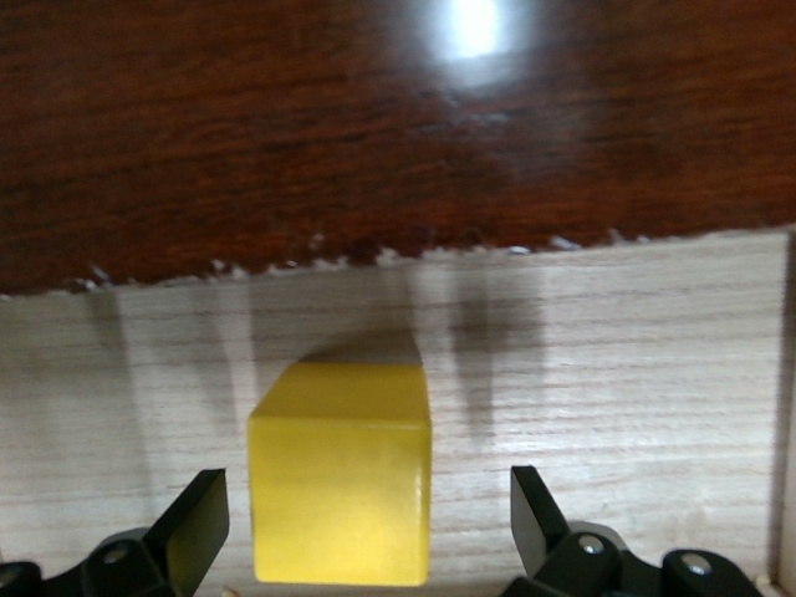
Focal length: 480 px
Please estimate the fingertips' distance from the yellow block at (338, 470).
41 mm.
